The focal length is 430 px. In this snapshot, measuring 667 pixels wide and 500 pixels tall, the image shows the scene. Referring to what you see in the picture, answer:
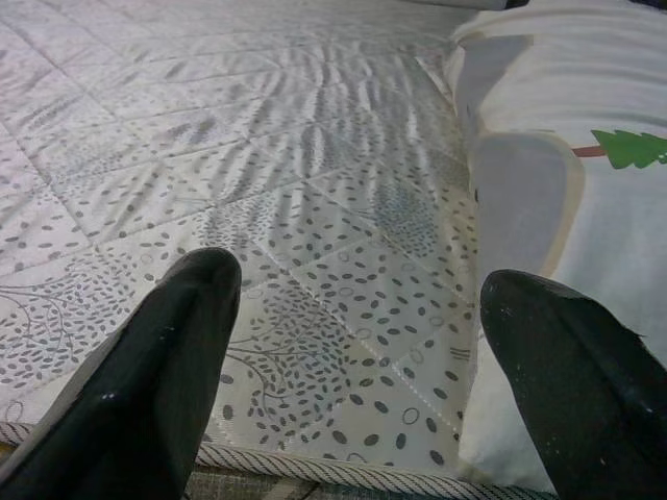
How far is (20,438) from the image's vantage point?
20.4 centimetres

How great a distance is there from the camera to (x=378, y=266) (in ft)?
1.09

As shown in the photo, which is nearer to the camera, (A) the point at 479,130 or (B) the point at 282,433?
(B) the point at 282,433

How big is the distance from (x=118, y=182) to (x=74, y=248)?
0.297ft

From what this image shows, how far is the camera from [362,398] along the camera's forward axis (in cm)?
24.3

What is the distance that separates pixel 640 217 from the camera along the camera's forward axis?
8.49 inches

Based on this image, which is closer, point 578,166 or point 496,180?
point 578,166

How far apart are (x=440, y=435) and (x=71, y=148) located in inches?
16.39

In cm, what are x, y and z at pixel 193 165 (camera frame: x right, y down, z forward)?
(-14.0, -8.2, 41.2)

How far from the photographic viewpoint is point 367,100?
23.64 inches

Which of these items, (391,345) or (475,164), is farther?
(475,164)

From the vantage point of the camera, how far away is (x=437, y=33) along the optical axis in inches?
38.13

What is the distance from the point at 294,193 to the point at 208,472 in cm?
25.1

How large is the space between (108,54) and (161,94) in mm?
168

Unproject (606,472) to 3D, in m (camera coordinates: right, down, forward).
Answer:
(0.040, 0.033, 0.063)

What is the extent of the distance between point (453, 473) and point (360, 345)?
0.293 feet

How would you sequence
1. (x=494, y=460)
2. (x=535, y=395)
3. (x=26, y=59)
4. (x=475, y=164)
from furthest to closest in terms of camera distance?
(x=26, y=59)
(x=475, y=164)
(x=494, y=460)
(x=535, y=395)

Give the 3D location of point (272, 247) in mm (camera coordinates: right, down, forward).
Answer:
(-50, -1, 333)

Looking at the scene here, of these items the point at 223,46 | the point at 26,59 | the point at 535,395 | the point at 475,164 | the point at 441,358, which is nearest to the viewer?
the point at 535,395

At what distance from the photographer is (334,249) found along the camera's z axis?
0.34 meters

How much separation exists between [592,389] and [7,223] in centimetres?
38.8

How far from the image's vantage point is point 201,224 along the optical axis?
345mm

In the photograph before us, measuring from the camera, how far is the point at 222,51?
2.276ft
